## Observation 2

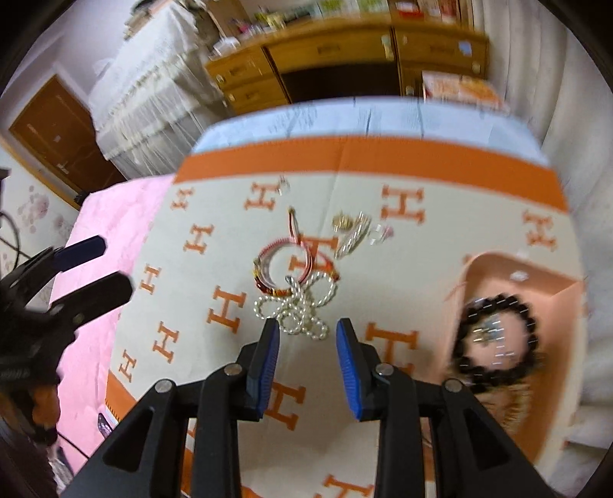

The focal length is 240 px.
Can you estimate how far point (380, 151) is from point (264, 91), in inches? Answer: 36.7
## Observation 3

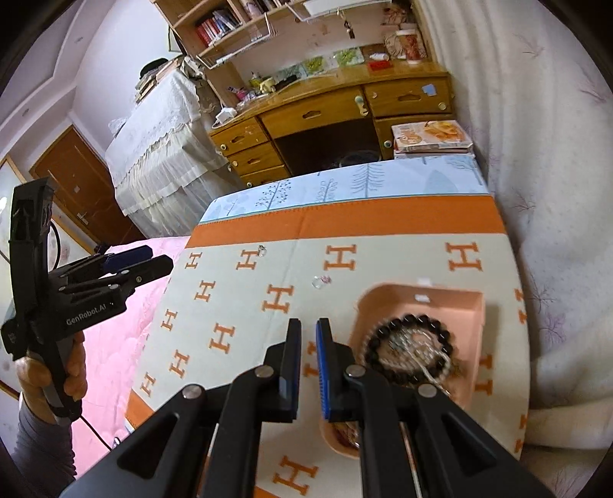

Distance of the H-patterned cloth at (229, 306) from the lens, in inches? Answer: 14.6
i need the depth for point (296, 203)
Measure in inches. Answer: 17.8
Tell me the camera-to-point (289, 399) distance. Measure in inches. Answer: 2.7
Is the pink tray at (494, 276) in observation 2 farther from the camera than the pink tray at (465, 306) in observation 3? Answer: No
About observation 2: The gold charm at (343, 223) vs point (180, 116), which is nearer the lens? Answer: gold charm at (343, 223)
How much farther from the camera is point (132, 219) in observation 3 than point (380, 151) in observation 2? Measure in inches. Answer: 65.4
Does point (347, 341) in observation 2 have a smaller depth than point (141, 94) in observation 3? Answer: Yes
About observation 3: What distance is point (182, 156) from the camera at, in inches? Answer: 43.7
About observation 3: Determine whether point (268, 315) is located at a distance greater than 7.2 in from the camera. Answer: Yes
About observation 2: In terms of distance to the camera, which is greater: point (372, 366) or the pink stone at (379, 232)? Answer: pink stone at (379, 232)
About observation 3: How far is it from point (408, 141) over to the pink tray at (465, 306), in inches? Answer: 23.0
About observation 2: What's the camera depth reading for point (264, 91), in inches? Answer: 33.8
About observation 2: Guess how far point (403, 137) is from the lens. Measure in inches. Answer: 10.4
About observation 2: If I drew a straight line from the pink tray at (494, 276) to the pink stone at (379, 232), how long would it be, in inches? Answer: 4.8
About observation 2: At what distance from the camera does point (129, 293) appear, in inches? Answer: 4.0
